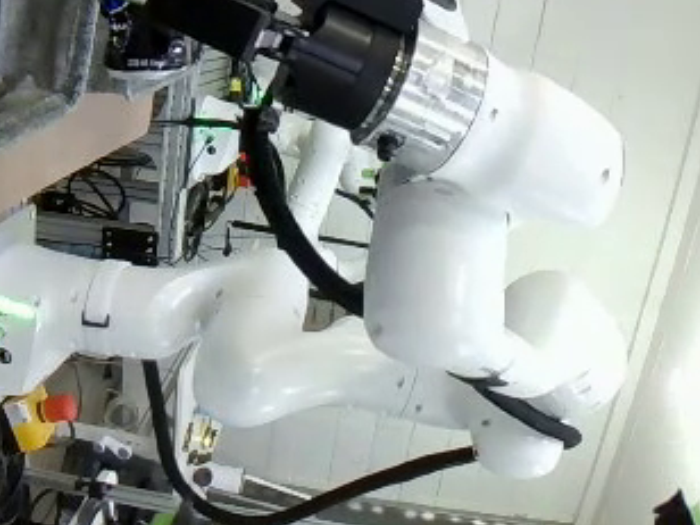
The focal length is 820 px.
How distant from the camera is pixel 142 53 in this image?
44.3cm

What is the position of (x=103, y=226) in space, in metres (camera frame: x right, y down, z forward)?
(-0.678, -0.104, 2.201)

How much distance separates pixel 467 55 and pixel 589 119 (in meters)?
0.095

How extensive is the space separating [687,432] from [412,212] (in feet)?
9.987

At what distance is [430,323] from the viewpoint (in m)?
0.567

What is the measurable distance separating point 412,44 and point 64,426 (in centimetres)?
82.3

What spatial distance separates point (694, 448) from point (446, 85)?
9.982ft

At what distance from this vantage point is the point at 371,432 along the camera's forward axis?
13.145ft

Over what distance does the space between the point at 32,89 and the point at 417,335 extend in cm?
35.5

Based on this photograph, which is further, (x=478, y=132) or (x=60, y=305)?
(x=60, y=305)

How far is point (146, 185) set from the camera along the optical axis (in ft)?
7.543

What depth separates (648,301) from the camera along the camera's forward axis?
3760 millimetres

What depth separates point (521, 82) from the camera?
48.2 cm

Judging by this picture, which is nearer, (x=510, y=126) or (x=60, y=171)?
(x=510, y=126)

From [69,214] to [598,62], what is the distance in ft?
7.741

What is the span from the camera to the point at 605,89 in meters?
3.482

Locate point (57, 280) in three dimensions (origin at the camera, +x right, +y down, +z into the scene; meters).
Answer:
(-0.339, 0.019, 0.918)

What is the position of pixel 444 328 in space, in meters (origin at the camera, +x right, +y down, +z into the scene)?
(0.065, 0.046, 0.569)

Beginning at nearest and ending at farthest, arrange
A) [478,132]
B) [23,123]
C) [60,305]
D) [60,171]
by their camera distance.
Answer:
[478,132]
[23,123]
[60,171]
[60,305]

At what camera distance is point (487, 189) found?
502mm

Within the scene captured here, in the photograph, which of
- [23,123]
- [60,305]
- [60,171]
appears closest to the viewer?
[23,123]

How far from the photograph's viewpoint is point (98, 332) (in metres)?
0.920
